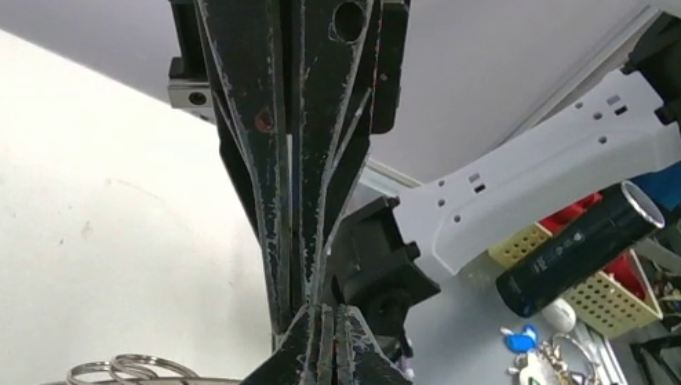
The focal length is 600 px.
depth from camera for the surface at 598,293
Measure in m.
0.826
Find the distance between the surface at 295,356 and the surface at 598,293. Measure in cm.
81.9
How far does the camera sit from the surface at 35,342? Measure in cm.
38.4
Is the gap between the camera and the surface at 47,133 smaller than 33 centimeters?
no
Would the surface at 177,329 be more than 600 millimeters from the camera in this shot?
no
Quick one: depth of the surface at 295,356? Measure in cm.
10.3
